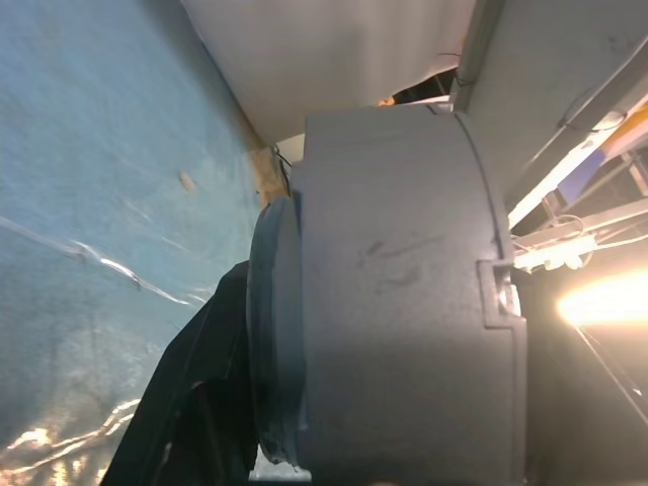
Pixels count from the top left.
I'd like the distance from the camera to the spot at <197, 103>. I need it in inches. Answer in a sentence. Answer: From where the picture was taken, the spot at <197, 103> is about 17.3 inches away.
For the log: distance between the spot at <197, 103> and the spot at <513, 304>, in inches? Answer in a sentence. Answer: As the crow flies, the spot at <197, 103> to the spot at <513, 304> is 17.5 inches.
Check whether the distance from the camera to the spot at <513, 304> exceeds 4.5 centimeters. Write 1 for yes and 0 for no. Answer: 1
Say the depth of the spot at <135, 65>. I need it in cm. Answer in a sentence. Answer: In camera coordinates, the spot at <135, 65> has a depth of 29.8 centimeters.
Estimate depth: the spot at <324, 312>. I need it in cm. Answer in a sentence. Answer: From the viewpoint of this photo, the spot at <324, 312> is 6.1 centimeters away.
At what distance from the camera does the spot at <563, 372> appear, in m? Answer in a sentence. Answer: The z-distance from the camera to the spot at <563, 372> is 0.067 meters.
